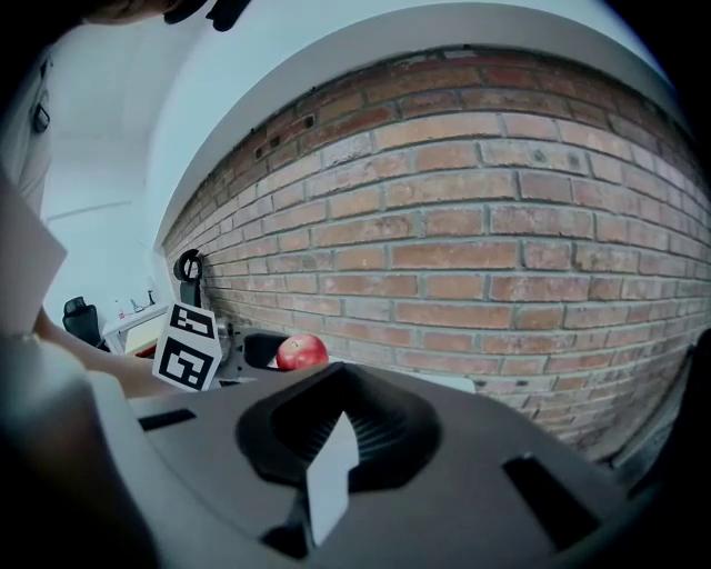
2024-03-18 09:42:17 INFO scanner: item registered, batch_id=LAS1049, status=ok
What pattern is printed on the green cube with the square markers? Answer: The cube is white rather than green, and it has black-and-white square marker patterns on it.
Are the camera and the surface at (419, 276) separated by more than 20 cm? Write 1 for yes and 0 for no. Answer: 1
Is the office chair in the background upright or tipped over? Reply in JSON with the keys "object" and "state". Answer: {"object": "office chair", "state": "upright"}
Where along the depth axis is the surface at (359, 259), counting from the camera? Answer: 34.5 cm
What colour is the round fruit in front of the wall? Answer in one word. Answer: Red
how far away is the surface at (430, 355) from the camera in this shot Answer: 33.0 cm
Does the camera see the surface at (370, 359) from a shorter distance than the apple @ (302, 351)? Write 1 for yes and 0 for no. Answer: 0
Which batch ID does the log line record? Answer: LAS1049
